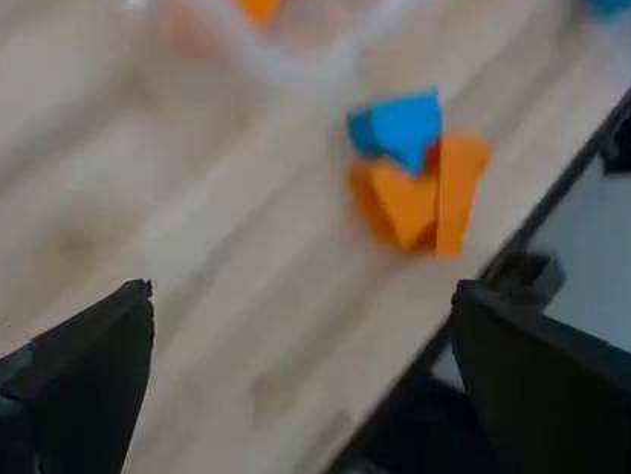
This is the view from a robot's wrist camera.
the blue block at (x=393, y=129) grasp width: 65 mm
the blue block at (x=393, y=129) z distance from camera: 356 mm
